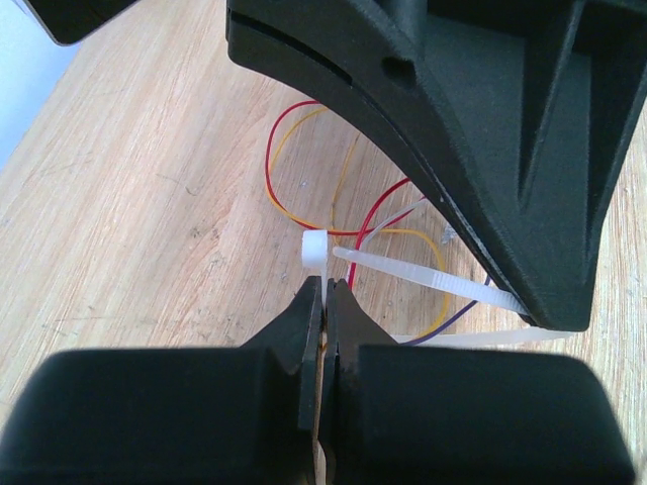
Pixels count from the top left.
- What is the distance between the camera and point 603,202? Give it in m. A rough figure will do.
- 0.10 meters
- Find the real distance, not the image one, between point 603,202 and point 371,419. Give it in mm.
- 97 millimeters
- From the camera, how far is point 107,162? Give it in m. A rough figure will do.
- 0.39 meters
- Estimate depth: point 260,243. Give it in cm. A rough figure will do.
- 27 centimeters
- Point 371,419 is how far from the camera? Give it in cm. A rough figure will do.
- 3 centimeters
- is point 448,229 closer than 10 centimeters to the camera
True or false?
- False
